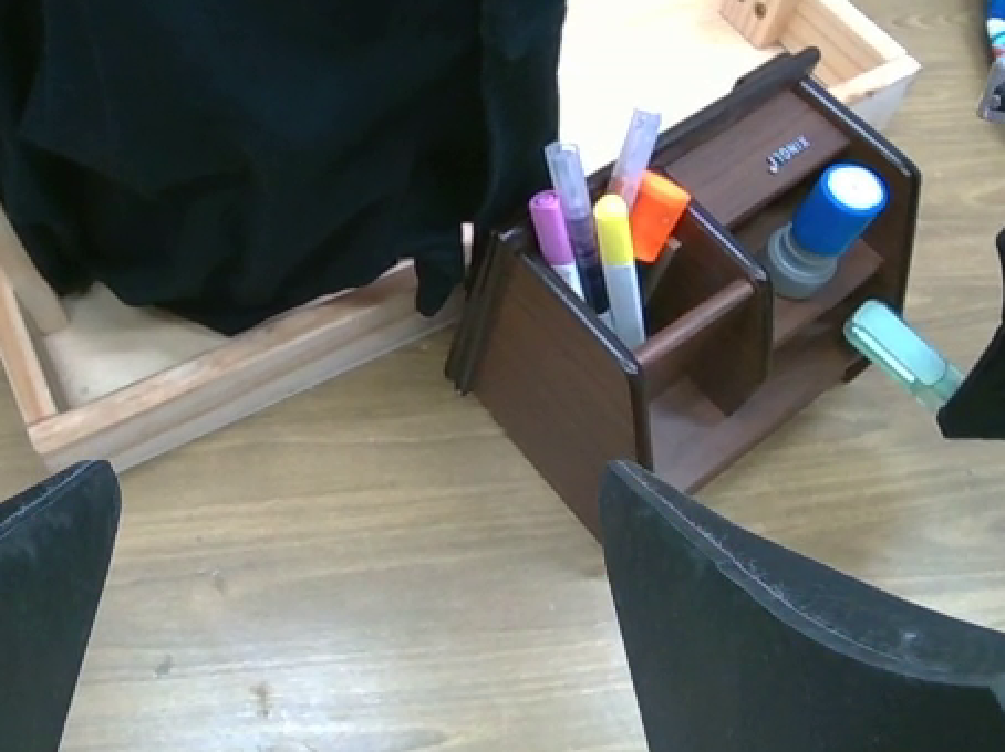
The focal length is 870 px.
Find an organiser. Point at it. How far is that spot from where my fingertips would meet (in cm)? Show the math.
Where the fingertips would meet: pixel (353, 482), depth ~ 14.9 cm
Organiser: pixel (736, 357), depth ~ 39.7 cm
Forward = object depth - fingertip depth = 39.7 - 14.9 = 24.8 cm
Right of the fingertips ~ 16.5 cm
Down from the fingertips ~ -2.6 cm
Distance = sqrt(forward**2 + right**2 + down**2) = sqrt(24.8**2 + 16.5**2 + (-2.6)**2) = 29.9 cm
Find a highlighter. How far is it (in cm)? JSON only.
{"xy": [614, 220], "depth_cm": 34.1}
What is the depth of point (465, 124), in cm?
32.9
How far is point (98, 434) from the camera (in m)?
0.412
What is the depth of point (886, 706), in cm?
6.4
